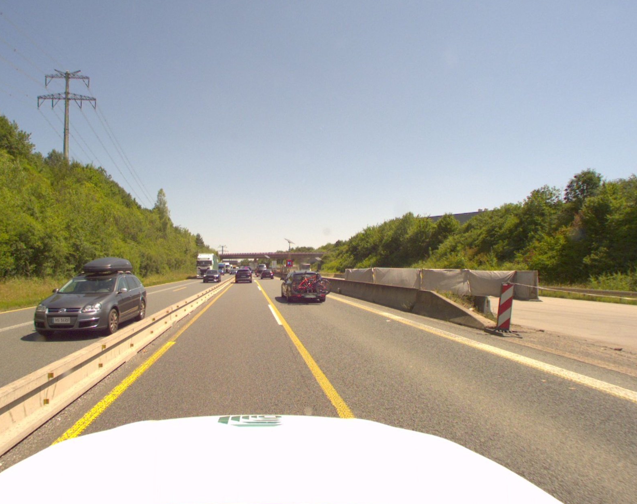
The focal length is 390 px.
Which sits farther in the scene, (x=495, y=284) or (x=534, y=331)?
(x=495, y=284)

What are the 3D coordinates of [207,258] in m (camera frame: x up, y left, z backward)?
(-1.08, 18.43, -61.27)

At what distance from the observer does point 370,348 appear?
7675 millimetres

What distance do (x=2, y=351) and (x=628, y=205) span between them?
4713 cm

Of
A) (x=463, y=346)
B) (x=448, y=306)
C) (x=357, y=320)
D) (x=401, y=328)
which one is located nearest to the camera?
(x=463, y=346)

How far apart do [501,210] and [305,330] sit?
6239cm

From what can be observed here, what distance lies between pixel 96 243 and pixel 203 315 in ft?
76.5

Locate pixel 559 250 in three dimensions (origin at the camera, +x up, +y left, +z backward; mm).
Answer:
(-20, -22122, -42398)

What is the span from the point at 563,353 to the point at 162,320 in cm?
813

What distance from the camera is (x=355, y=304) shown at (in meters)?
16.6

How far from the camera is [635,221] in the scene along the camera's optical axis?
36.6 metres

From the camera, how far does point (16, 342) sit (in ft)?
23.9

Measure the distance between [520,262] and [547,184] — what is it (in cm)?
1150

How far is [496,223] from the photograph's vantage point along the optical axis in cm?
5649

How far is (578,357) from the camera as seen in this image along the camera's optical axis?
747cm

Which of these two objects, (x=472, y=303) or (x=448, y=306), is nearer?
(x=448, y=306)

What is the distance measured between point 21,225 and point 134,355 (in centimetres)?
1975

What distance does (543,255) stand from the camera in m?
43.0

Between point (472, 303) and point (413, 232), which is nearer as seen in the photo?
point (472, 303)

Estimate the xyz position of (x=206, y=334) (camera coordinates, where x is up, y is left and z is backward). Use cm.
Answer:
(-190, 266, -874)

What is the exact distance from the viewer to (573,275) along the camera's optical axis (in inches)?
1521

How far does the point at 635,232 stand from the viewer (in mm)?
35677

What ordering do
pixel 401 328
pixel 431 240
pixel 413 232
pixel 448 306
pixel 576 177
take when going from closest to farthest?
pixel 401 328 < pixel 448 306 < pixel 576 177 < pixel 431 240 < pixel 413 232
